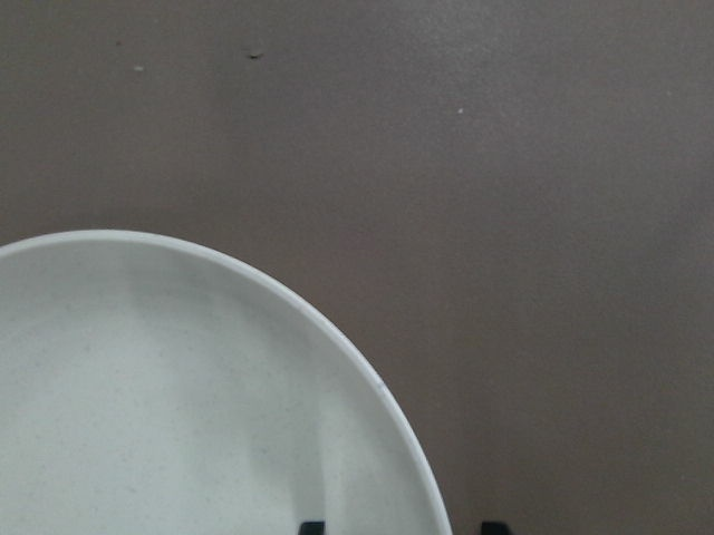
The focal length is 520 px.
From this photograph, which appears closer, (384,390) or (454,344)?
(384,390)

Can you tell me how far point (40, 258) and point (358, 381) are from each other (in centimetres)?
9.4

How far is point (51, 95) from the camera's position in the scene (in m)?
0.179

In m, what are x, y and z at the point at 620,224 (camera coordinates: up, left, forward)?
(0.012, -0.079, 0.155)

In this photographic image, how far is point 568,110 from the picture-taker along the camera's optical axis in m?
0.159

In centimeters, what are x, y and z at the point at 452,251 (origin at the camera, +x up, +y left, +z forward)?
(0.5, -2.9, 16.0)

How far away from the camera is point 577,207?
6.18 inches

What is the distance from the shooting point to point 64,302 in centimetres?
15.6

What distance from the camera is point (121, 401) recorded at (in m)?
0.164

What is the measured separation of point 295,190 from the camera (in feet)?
0.549

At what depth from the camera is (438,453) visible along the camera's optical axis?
158 mm

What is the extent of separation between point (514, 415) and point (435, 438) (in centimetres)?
2.5

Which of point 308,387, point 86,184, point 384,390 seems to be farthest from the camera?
point 86,184

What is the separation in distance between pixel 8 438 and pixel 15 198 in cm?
8.0

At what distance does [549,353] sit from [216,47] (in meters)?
0.146

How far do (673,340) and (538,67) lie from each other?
92 millimetres

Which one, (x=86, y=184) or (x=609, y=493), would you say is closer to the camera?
(x=609, y=493)

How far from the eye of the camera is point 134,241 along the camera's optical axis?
138 mm

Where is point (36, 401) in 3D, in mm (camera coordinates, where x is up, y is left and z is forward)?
(-44, 103, 164)

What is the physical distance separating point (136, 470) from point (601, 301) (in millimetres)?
153

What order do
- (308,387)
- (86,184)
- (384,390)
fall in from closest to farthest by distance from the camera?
(384,390)
(308,387)
(86,184)

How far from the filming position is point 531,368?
156 millimetres

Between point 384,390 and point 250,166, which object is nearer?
point 384,390
